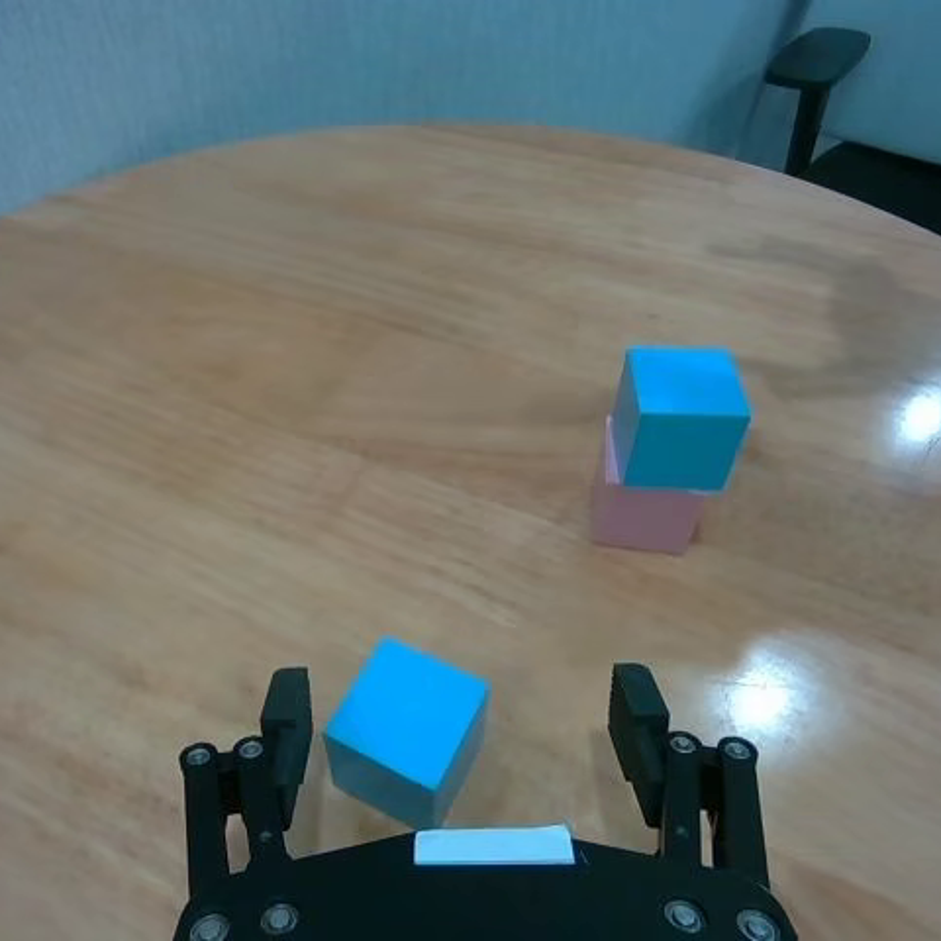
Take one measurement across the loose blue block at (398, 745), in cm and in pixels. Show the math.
Real span ≈ 4.1 cm
Opposite edges: (368, 805), (443, 661)
Apparent span = √((443 − 368)² + (805 − 661)²) = 162 px
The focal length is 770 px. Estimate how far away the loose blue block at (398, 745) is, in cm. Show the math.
Distance = focal length × real span / apparent span = 770 × 4.1 / 162 = 19.5 cm
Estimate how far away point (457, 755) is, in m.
0.177
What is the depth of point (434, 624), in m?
0.232
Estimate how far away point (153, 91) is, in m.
0.447
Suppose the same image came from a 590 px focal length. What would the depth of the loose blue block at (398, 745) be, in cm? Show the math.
Distance = focal length × real span / apparent span = 590 × 4.1 / 162 = 14.9 cm
